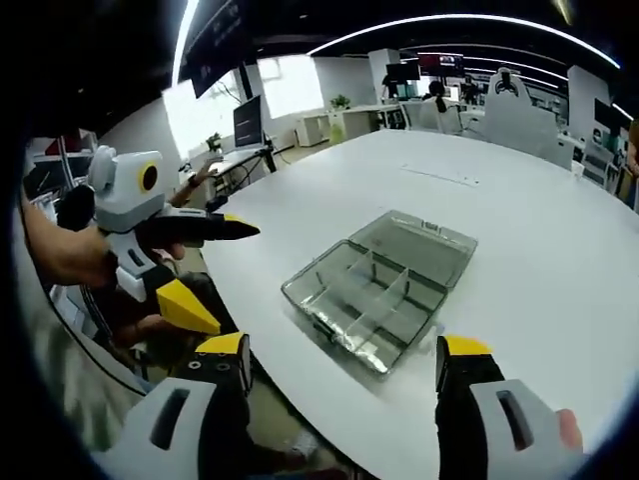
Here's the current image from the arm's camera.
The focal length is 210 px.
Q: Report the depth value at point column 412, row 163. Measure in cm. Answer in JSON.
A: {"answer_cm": 61.3}
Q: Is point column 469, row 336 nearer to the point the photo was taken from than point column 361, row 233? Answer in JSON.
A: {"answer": true}
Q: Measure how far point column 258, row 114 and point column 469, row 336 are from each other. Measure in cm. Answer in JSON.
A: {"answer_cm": 98.9}
